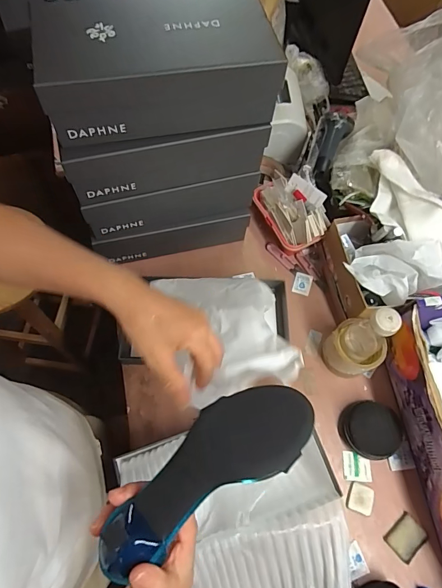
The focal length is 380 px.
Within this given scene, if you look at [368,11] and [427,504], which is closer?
[427,504]

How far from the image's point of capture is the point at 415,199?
656 mm

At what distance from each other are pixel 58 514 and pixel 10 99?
1.38 meters

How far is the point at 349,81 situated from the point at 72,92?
80.0 cm

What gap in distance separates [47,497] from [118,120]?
0.43 m

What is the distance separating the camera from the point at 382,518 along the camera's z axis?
0.60m

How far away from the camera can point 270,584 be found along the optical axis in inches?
20.58

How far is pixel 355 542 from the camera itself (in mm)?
589

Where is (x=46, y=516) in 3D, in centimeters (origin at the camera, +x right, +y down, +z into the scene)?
(-16.0, 20.4, 34.5)

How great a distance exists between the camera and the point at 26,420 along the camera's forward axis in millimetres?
351

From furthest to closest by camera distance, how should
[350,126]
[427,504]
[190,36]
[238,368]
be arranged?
1. [350,126]
2. [427,504]
3. [190,36]
4. [238,368]

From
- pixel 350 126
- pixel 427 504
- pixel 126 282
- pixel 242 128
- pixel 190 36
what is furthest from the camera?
pixel 350 126

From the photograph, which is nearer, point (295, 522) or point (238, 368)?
point (238, 368)

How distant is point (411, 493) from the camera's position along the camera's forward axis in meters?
0.62

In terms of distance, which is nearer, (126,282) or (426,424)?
(126,282)

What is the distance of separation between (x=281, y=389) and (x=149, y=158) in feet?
1.21

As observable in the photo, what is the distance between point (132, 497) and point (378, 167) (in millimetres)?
655

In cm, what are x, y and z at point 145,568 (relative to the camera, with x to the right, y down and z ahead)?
(-5.9, 21.5, 29.5)

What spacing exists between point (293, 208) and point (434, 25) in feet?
1.34

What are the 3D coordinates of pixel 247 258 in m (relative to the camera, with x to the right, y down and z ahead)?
(0.056, -0.075, 0.796)

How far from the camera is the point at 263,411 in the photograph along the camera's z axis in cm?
33.0

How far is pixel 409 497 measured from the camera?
616mm

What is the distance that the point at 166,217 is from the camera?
66.5cm
